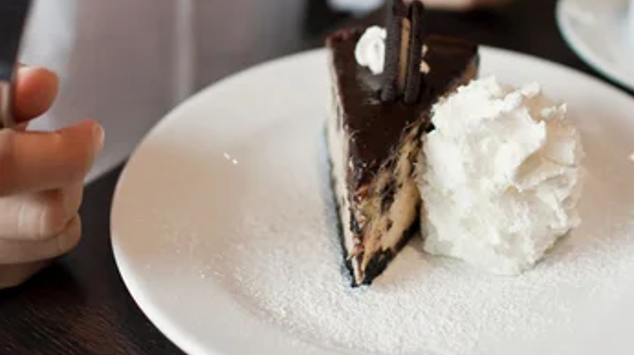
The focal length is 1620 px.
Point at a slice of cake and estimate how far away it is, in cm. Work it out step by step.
Pixel: (385, 129)
Edge pixels: (356, 282), (404, 4)
Size in the image = sqrt((404 - 356)^2 + (282 - 4)^2) = 282 px
Actual size ≈ 11.0 cm
Distance from the camera = focal length * actual size / size in the image = 1620 * 11.0 / 282 = 63.2 cm
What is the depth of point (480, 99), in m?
0.624
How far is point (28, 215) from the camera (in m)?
0.567
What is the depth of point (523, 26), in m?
0.778
